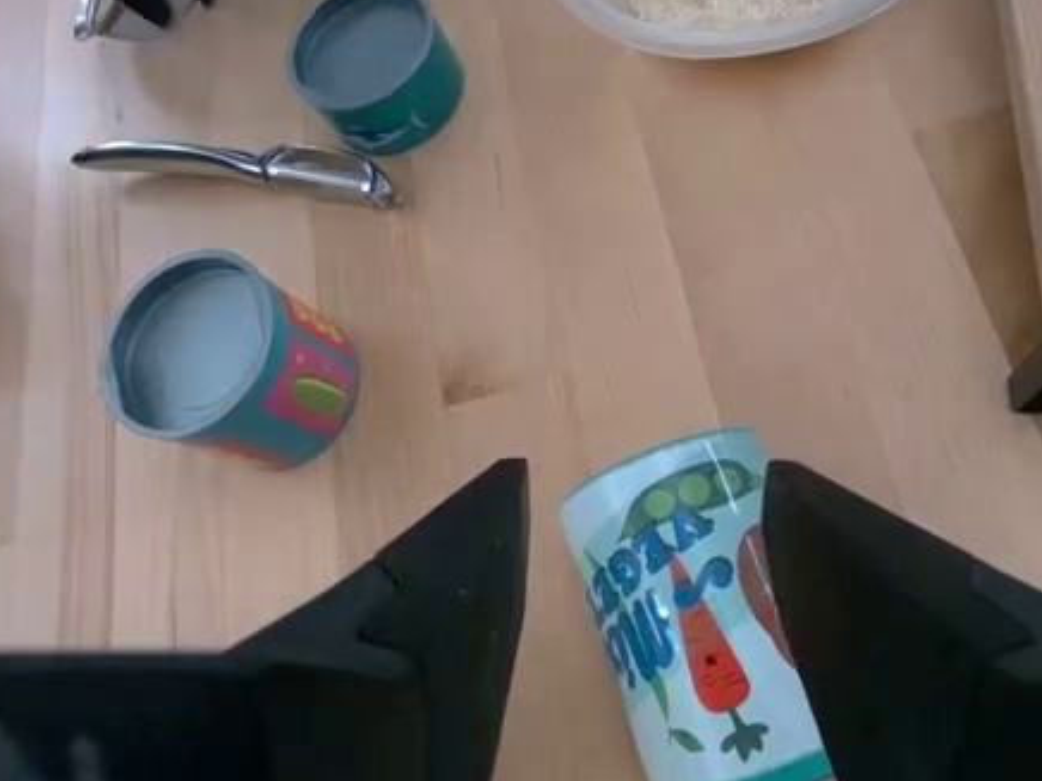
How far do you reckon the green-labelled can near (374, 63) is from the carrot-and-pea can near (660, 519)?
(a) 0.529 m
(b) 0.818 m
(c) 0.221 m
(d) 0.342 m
c
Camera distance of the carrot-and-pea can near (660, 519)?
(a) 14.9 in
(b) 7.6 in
b
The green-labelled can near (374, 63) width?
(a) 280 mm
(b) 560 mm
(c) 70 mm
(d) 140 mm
c
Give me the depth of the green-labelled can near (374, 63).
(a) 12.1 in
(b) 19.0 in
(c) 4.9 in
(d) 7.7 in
a
